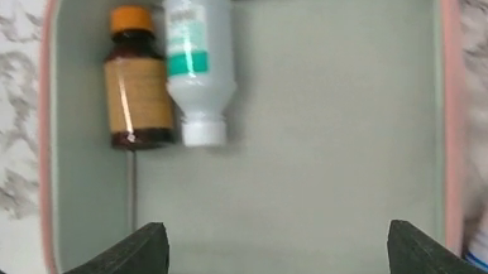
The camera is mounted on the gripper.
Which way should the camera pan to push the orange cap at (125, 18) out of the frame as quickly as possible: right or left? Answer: right
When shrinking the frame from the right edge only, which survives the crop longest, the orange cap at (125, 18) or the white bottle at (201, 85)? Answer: the orange cap
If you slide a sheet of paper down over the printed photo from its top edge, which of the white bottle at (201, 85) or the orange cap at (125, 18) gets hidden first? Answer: the orange cap
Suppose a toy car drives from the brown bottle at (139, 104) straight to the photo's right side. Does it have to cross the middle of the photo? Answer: yes
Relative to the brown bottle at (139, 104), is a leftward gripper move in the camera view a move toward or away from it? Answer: toward
